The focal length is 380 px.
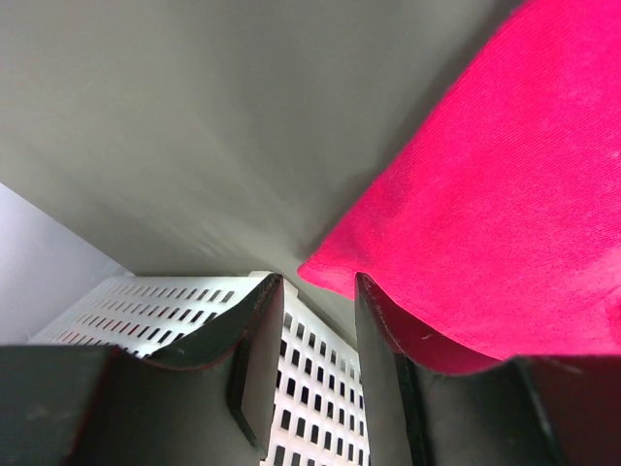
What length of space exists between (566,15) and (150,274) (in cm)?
26.9

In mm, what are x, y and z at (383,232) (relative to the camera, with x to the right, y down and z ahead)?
(25, 0, 137)

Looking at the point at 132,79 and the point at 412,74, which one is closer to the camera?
the point at 412,74

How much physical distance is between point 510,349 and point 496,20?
6.06 inches

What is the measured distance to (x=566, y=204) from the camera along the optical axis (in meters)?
0.101

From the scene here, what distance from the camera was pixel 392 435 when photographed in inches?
2.71

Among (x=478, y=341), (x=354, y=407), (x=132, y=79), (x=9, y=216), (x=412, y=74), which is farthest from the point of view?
(x=9, y=216)

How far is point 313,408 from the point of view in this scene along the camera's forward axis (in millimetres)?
181

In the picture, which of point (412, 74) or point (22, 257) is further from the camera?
point (22, 257)

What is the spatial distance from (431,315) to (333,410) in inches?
2.81

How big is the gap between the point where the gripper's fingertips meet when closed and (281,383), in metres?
0.053

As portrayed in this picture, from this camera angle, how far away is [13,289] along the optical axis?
11.22 inches

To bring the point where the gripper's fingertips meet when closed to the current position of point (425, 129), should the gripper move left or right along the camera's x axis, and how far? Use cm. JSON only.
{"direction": "right", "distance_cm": 2.7}

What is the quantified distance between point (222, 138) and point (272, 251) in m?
0.068

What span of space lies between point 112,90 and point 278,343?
0.333 feet

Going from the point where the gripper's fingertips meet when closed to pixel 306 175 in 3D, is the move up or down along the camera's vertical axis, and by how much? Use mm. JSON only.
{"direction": "up", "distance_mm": 39}

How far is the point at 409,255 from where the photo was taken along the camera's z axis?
14.4 centimetres

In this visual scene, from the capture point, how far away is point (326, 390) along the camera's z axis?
7.65 inches

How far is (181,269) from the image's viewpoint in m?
0.241

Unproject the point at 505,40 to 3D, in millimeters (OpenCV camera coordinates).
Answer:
(37, -38, 74)

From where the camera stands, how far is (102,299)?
0.257 m

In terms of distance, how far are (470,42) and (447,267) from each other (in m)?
0.085

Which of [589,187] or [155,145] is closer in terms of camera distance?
[589,187]

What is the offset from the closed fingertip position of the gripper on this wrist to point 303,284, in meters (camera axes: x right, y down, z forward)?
(-0.007, 0.007, 0.048)

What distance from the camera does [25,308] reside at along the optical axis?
0.952ft

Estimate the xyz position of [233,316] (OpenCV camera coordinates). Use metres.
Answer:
(-0.022, 0.022, 0.100)

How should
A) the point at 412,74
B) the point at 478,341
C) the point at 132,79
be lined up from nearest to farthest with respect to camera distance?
the point at 412,74 < the point at 132,79 < the point at 478,341
